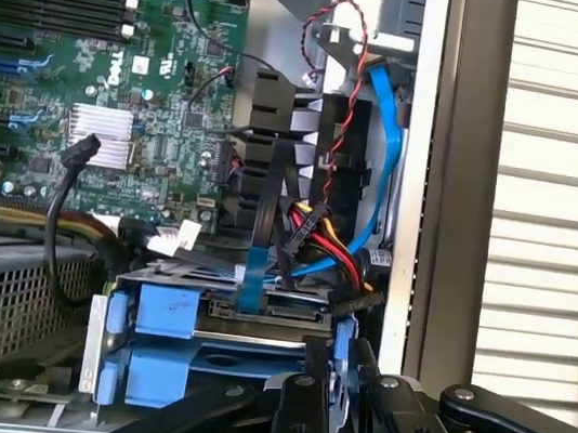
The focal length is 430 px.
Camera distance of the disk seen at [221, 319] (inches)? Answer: 8.0
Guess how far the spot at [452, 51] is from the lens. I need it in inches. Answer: 7.7
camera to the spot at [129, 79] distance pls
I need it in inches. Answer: 13.4
